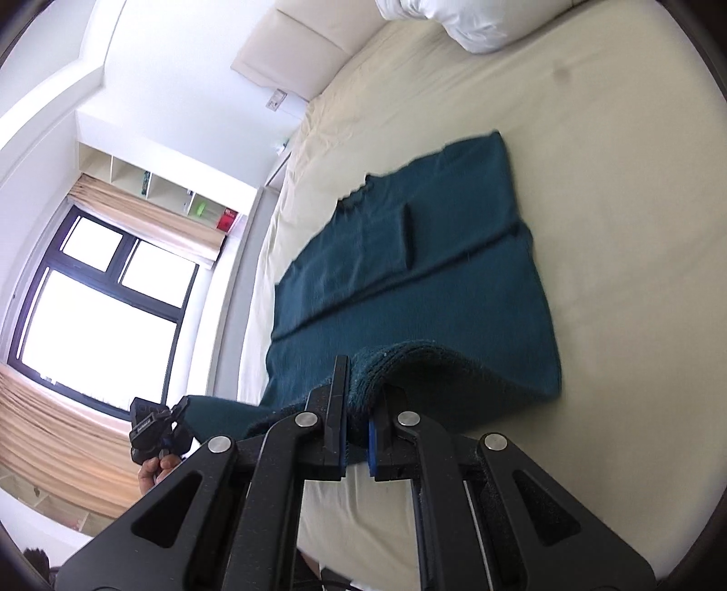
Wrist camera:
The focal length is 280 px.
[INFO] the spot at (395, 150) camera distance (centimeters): 43.7
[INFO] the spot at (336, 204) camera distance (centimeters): 53.8
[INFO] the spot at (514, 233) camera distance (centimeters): 22.2
